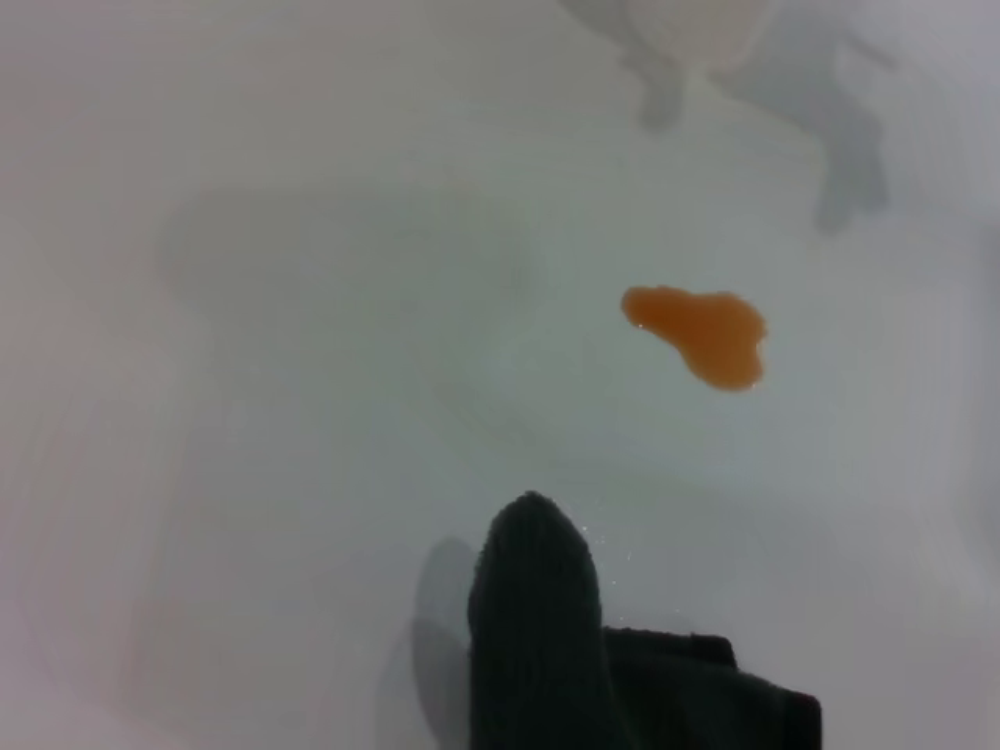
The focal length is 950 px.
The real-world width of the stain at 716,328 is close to 0.04 meters.
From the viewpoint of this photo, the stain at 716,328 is 0.29 meters away.
